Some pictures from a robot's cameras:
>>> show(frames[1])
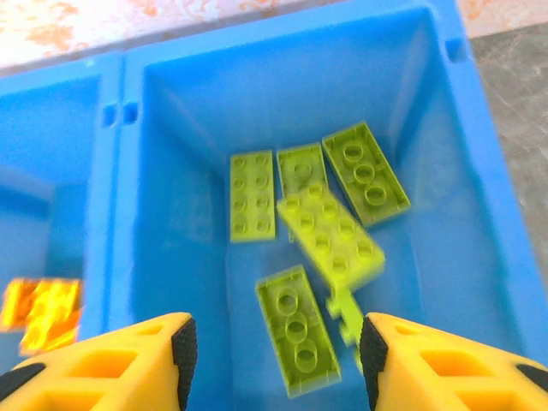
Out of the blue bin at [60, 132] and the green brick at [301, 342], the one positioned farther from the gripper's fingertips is the blue bin.
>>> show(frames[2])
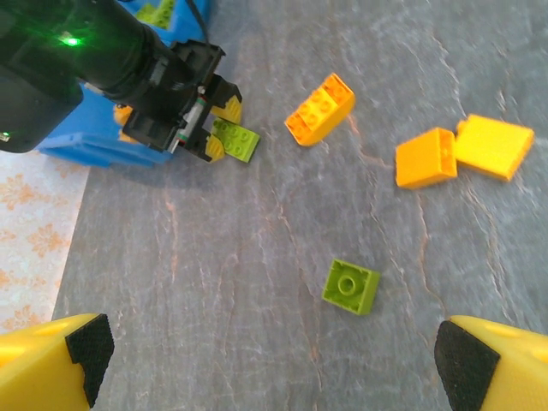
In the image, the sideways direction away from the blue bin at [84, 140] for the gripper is right.
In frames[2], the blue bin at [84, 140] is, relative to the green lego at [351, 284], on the left.
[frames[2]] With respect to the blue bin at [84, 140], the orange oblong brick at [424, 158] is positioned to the right in the frame.
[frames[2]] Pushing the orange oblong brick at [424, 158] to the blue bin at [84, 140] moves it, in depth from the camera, farther
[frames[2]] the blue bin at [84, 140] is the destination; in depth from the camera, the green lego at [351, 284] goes farther
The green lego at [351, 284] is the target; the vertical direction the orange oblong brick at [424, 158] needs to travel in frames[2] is down.
